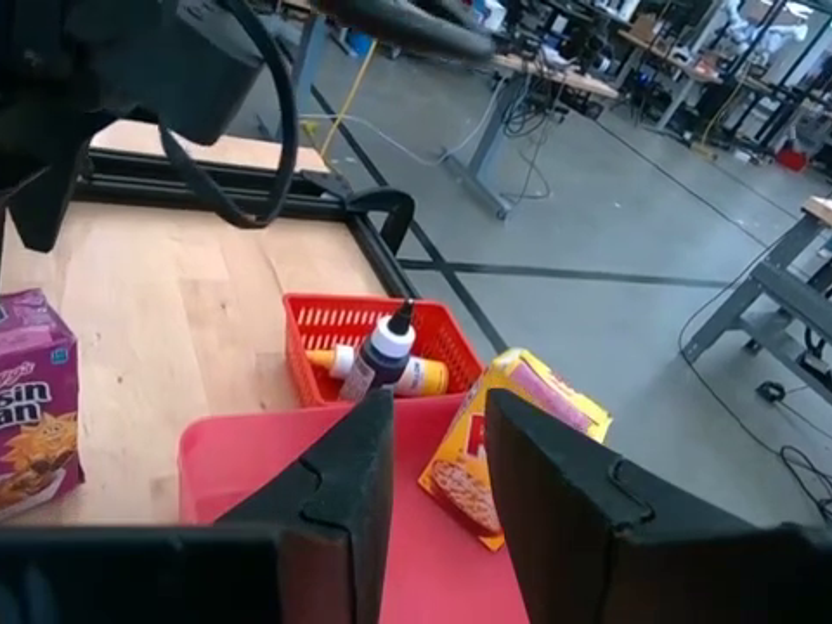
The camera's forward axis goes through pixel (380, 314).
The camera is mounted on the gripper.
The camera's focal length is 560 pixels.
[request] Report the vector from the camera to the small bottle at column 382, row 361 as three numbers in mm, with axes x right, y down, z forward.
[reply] 0, 32, 382
